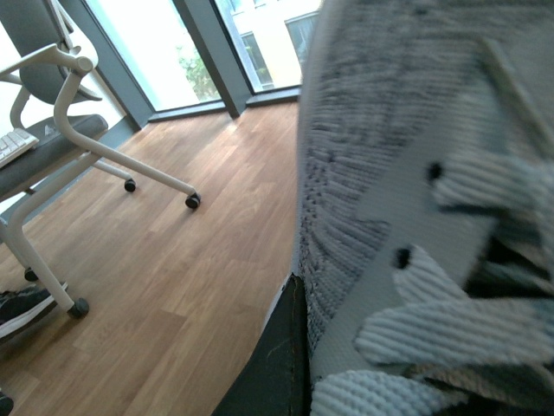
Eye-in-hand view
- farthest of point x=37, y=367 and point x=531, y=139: Point x=37, y=367.
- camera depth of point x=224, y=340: 76.3 centimetres.
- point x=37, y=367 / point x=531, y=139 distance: 121.3 centimetres.
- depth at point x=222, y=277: 91.2 centimetres.
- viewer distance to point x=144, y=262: 112.3 centimetres.
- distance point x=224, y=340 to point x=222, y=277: 18.8 centimetres.
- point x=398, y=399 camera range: 6.0 centimetres.
